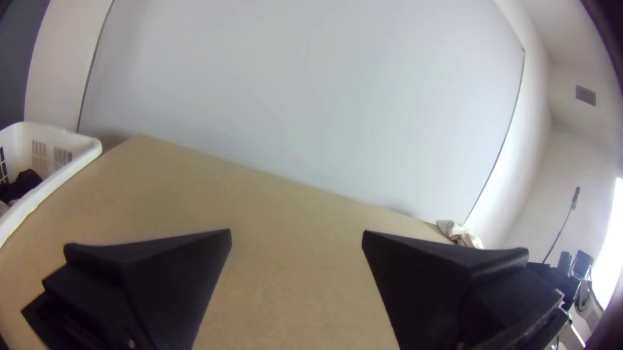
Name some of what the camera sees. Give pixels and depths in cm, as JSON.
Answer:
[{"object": "cloth", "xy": [459, 234], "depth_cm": 64.2}]

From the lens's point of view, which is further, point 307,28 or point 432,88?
point 432,88

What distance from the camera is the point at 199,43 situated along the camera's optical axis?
0.501m

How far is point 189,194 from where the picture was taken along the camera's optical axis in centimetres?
34.5

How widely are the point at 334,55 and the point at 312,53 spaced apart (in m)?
0.066

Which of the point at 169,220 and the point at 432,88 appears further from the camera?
the point at 432,88

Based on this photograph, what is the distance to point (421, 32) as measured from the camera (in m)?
0.562

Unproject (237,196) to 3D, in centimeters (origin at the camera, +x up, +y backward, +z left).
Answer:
(-3.3, -40.5, 10.7)

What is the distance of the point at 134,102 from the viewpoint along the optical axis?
52.8 cm

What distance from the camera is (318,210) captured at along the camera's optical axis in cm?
48.5

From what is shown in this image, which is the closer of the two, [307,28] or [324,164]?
[307,28]

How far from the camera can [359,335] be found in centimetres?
21.0

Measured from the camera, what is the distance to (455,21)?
21.28 inches

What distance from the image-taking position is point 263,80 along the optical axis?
579 millimetres

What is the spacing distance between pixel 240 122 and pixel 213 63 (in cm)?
19.2

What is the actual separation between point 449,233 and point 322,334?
70.0 cm

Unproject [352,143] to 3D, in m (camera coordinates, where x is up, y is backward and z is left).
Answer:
(0.115, -0.705, -0.185)

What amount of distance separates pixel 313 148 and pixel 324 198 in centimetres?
19.2
